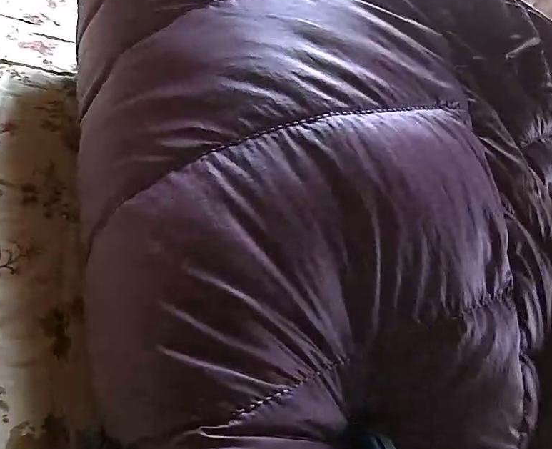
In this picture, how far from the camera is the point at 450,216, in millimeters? Roughly 110 millimeters.
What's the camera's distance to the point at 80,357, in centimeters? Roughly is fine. Roughly 13 centimeters.
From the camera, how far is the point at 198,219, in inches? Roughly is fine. Roughly 4 inches.
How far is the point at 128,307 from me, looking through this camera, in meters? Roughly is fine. Roughly 0.09 meters.
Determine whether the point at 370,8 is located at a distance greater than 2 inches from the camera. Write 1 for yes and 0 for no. 1
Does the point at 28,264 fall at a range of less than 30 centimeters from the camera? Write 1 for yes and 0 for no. 1
